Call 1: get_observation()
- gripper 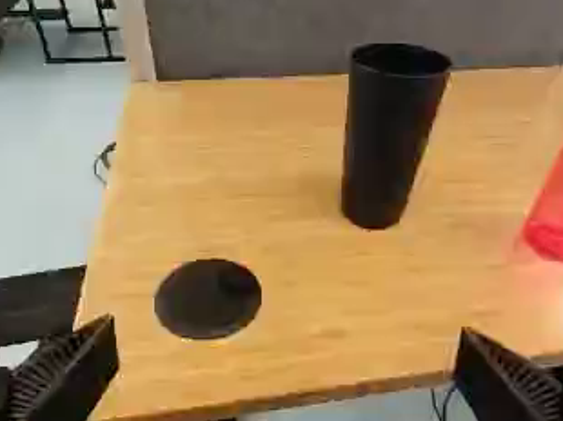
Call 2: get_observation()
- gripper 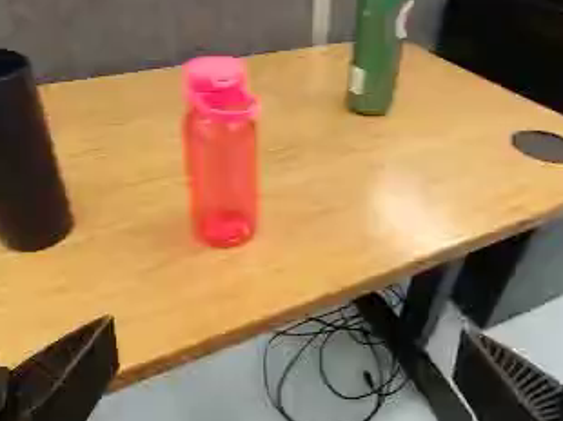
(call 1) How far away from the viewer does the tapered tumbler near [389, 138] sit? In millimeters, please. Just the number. 386
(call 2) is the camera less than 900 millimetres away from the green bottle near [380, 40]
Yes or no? Yes
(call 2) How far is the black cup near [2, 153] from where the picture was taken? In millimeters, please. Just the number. 352
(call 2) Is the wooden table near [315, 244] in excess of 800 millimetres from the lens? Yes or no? No
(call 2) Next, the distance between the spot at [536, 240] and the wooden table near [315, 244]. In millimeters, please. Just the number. 834
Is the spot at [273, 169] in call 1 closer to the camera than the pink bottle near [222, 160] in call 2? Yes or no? No
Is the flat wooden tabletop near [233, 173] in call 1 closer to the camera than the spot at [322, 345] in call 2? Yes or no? Yes
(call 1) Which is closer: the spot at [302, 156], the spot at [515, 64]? spot at [302, 156]
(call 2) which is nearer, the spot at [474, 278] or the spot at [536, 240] spot at [536, 240]
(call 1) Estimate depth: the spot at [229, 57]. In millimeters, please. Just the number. 813
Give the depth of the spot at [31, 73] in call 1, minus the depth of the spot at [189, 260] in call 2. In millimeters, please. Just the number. 2129
